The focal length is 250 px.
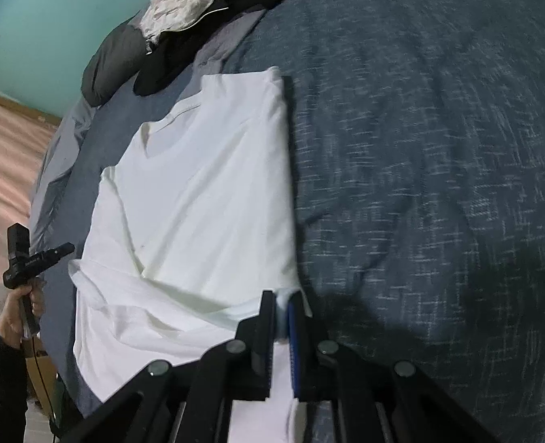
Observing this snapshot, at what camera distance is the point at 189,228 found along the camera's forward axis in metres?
0.209

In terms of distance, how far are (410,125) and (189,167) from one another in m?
0.201

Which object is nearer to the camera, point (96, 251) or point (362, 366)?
point (362, 366)

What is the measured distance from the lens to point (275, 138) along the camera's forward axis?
6.90 inches

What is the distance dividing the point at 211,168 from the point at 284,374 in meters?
0.171

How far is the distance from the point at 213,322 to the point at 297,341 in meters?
0.100

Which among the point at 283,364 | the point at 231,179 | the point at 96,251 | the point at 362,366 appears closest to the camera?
the point at 362,366

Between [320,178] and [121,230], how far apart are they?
27.8cm

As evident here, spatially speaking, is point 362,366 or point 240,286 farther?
point 240,286

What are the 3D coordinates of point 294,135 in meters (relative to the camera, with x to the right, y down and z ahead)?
(0.017, -0.065, 0.182)

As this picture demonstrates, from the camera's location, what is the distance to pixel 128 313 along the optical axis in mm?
224

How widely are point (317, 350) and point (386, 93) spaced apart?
0.555 feet

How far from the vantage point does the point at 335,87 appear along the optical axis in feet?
0.579

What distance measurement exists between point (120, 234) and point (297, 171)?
0.259m

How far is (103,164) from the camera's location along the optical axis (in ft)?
1.709

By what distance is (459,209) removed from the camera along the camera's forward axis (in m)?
0.105

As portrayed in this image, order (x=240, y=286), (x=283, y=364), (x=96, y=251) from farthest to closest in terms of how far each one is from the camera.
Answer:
(x=96, y=251), (x=240, y=286), (x=283, y=364)

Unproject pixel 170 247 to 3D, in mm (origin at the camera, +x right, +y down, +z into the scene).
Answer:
(-97, 24, 221)

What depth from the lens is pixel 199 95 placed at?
0.952ft

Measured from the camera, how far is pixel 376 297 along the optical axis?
0.122m

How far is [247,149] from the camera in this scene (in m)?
0.193

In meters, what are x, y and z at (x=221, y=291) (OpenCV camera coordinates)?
(-0.037, 0.050, 0.171)

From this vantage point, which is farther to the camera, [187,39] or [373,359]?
[187,39]
